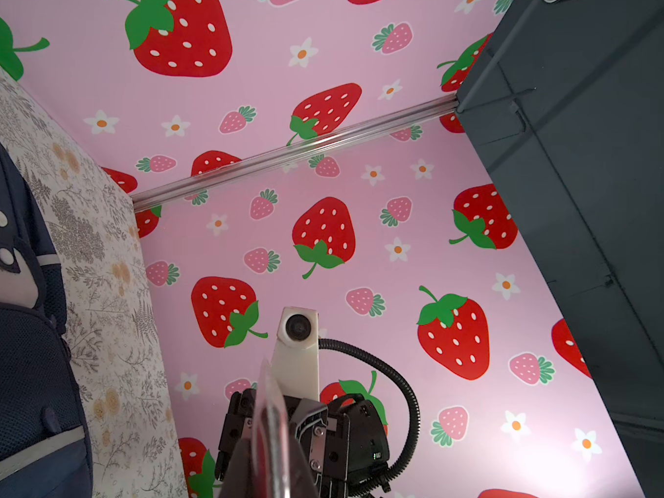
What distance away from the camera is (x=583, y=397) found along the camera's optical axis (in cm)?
85.2

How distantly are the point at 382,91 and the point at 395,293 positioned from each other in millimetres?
481

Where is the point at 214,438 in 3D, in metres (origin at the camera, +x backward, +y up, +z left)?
(-0.716, -0.418, 0.278)

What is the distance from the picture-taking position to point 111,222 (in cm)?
62.0

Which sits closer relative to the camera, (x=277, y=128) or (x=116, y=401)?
(x=116, y=401)

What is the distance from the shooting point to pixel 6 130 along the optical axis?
1.224 feet

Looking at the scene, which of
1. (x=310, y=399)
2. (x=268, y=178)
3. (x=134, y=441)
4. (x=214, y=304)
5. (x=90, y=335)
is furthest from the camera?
(x=268, y=178)

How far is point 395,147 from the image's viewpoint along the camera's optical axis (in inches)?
39.01

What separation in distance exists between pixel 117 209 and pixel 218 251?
10.49 inches

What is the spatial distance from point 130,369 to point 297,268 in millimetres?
449

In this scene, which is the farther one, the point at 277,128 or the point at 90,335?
the point at 277,128

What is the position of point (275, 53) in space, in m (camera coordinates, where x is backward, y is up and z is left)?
(-0.648, 0.356, 0.117)

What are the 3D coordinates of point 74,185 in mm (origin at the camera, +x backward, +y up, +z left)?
(-513, 108, 459)

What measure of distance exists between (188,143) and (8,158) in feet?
1.58

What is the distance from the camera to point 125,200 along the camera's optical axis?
73.6 centimetres

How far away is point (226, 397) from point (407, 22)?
34.06 inches

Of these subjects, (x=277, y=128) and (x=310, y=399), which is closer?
(x=310, y=399)

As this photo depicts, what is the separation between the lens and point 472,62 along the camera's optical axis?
95.1cm

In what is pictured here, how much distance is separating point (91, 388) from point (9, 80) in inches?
17.28

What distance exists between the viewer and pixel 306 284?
2.774 feet

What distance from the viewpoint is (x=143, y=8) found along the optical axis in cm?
46.5

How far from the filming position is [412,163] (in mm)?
980

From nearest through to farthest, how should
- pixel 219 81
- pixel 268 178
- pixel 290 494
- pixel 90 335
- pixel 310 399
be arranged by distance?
pixel 290 494 → pixel 310 399 → pixel 90 335 → pixel 219 81 → pixel 268 178
